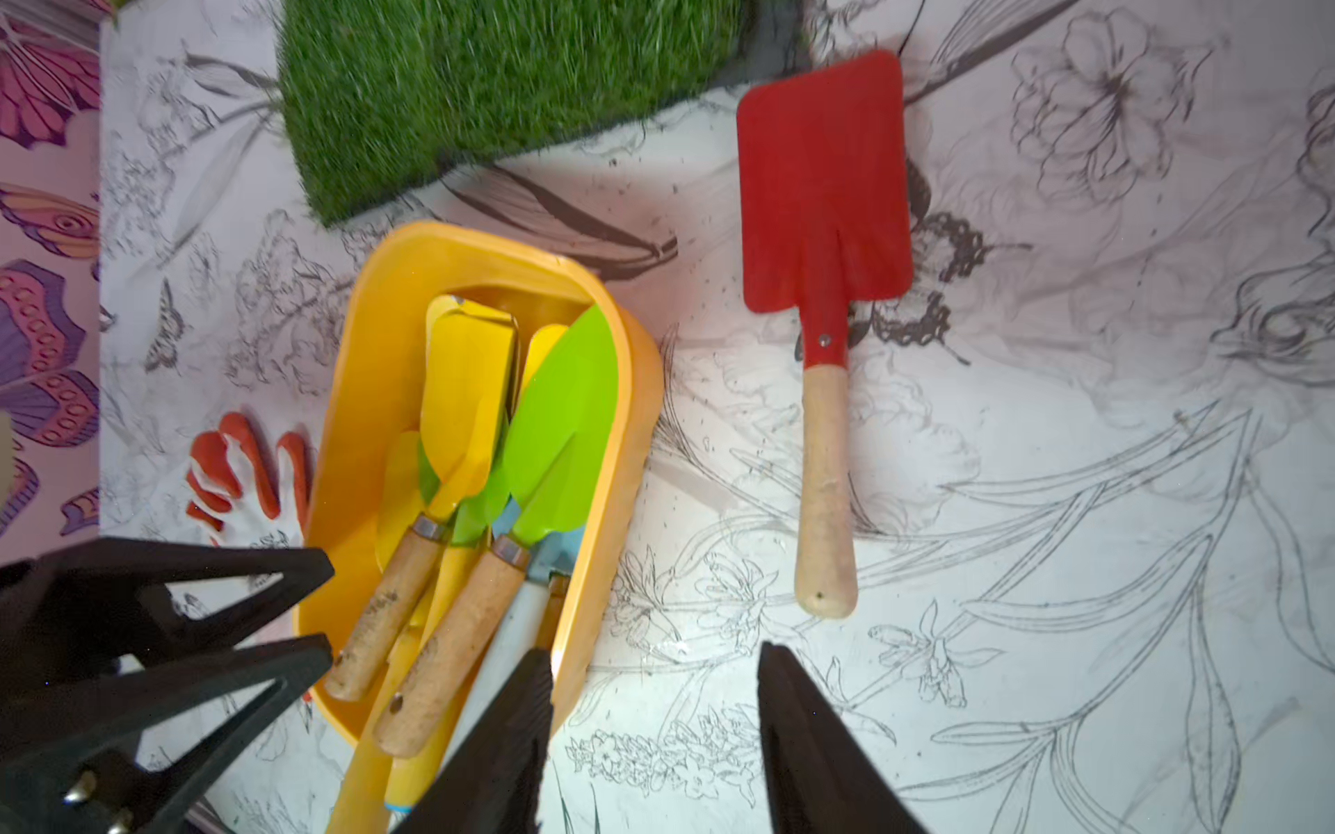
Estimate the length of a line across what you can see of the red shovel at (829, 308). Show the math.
Physical size ~ 20.0 cm
Edge pixels: (816, 70), (847, 617)
Size in pixels = sqrt((847 - 816)**2 + (617 - 70)**2) = 548 px
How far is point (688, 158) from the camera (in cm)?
23.2
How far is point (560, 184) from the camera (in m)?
0.262
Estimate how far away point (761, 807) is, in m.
0.220
